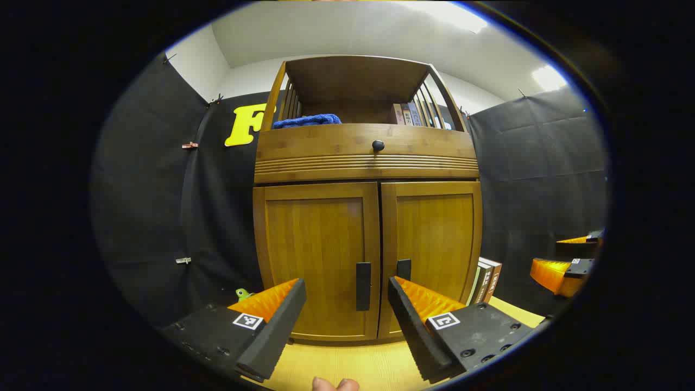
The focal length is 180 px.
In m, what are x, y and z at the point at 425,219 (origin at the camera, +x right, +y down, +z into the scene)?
(0.183, 0.054, 0.369)

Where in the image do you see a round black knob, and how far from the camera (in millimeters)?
(378,145), 355 millimeters

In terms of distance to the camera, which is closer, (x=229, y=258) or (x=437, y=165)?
(x=437, y=165)

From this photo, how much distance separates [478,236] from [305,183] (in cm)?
47.4

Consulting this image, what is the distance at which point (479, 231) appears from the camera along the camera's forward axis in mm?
365

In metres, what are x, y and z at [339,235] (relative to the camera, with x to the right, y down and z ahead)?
(-0.015, 0.090, 0.365)

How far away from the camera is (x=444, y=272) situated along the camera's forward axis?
0.36m

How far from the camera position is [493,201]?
87.6 centimetres

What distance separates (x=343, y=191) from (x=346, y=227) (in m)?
0.09

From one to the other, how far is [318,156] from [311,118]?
15.8 centimetres

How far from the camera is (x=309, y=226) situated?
0.36 m

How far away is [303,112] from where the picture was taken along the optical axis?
799mm

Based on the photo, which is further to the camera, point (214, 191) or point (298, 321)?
point (214, 191)

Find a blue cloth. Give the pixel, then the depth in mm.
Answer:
(307, 120), 430 mm

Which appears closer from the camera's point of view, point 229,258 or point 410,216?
point 410,216

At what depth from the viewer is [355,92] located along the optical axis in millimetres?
705

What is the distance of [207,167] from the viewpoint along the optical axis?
729mm

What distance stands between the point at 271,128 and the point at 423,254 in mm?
560

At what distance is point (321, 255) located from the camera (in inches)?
14.22
